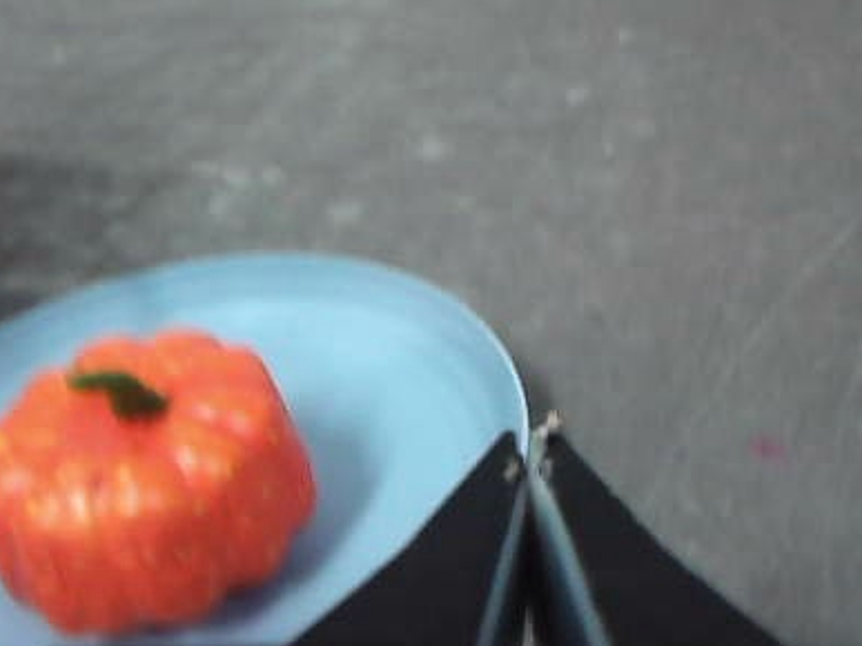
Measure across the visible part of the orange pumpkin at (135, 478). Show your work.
True size ~ 6.7 cm
Edge pixels: (71, 366), (210, 608)
Size in the image = sqrt((210 - 71)**2 + (608 - 366)**2) = 279 px
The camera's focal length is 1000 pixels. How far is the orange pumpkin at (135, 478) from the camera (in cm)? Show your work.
Depth = focal length * true size / size in the image = 1000 * 6.7 / 279 = 24.0 cm
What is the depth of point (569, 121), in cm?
49.0
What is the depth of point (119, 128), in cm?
52.0
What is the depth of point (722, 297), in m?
0.362
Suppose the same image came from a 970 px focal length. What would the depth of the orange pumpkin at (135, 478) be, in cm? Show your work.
Depth = focal length * true size / size in the image = 970 * 6.7 / 279 = 23.3 cm
